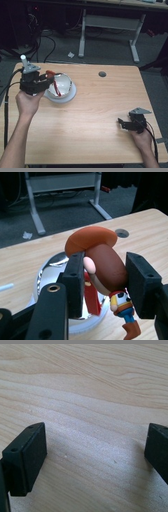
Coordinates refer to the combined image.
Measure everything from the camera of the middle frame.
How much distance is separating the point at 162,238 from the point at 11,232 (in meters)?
1.396

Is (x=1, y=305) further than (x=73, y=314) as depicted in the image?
Yes

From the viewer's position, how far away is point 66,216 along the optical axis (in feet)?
5.712

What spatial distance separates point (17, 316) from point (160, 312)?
0.207ft

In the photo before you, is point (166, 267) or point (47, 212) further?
point (47, 212)

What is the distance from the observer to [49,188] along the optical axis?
5.036 feet

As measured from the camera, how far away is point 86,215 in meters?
1.772

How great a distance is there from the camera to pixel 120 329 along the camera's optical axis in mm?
300

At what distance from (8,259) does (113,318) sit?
1.009 ft

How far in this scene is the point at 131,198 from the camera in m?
2.167

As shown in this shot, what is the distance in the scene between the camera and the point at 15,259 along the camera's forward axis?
1.353ft

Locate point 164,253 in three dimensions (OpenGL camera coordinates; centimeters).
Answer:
(24.8, 0.8, -45.4)

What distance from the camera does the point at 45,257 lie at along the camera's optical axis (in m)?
0.424

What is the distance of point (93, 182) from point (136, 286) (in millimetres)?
1813

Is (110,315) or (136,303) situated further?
(110,315)

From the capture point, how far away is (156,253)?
0.453 metres

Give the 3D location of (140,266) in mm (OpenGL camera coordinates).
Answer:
(31, -6, -82)
